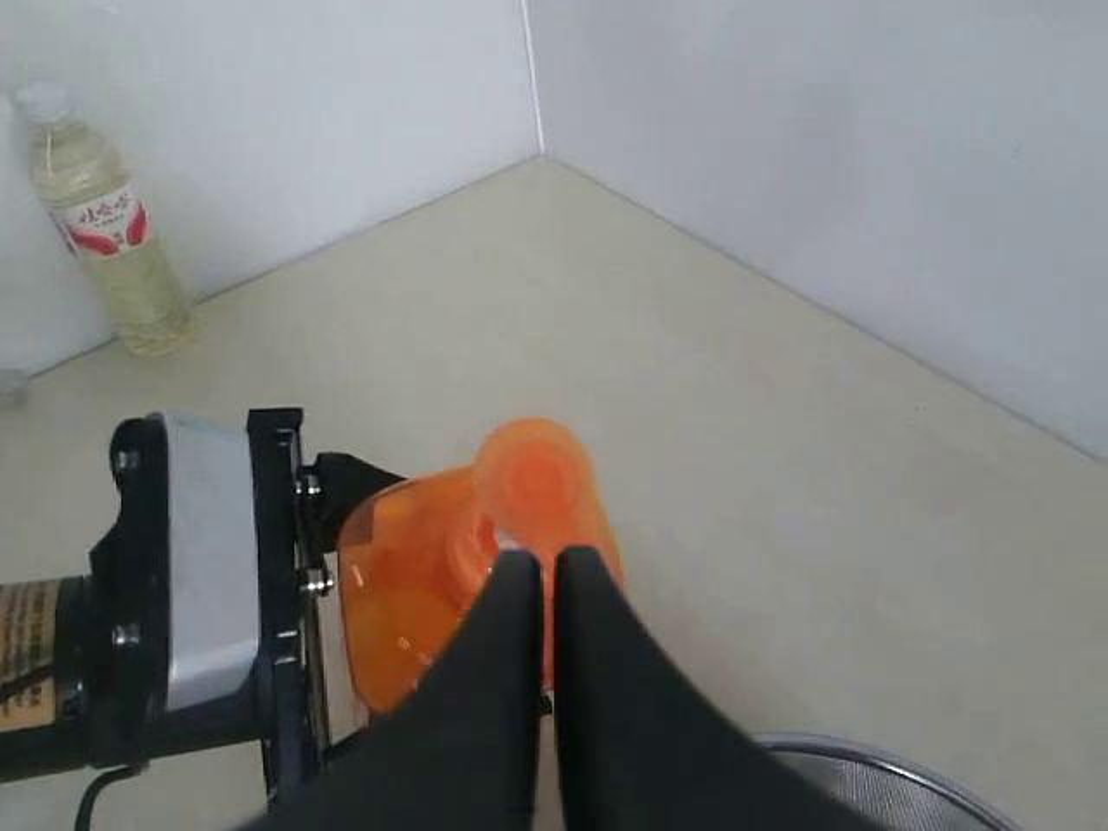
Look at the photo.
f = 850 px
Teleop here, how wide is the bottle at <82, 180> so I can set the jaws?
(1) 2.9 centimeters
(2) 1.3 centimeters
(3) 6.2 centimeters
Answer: (3)
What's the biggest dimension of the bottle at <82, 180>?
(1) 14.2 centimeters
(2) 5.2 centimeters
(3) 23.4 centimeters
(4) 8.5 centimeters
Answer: (3)
